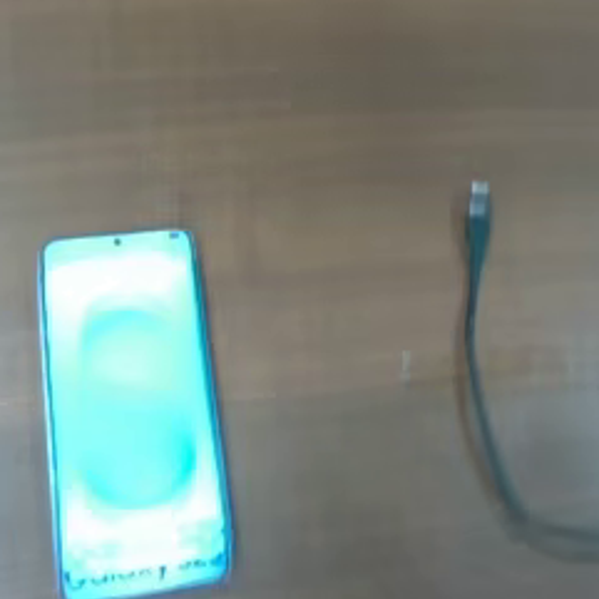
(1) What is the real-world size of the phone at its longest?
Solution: 15.3 cm
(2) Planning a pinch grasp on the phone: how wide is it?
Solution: 7.1 cm
